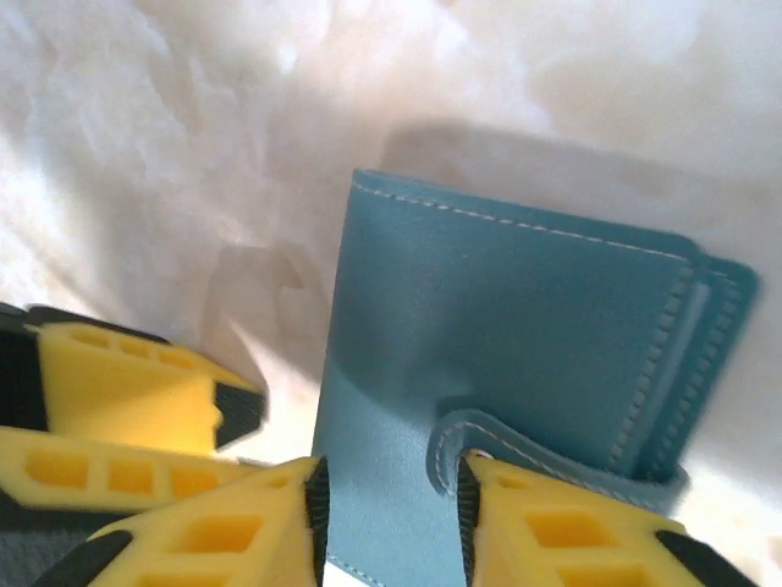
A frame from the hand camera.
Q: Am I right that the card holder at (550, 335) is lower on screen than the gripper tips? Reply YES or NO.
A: NO.
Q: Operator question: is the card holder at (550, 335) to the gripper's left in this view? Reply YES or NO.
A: NO
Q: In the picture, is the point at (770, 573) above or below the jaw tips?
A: The point at (770, 573) appears below the jaw tips in the picture.
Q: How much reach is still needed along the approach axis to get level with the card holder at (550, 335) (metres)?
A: About 0.007 m, forward only.
